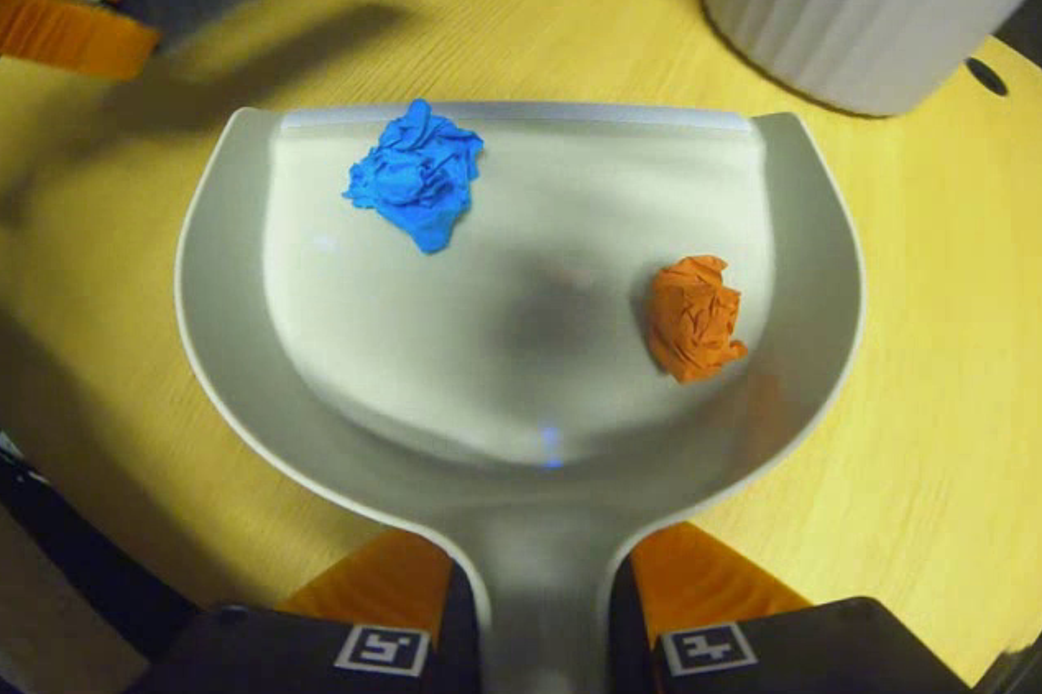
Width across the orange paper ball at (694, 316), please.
~2.9 centimeters
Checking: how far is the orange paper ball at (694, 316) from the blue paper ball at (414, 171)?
~10.0 centimeters
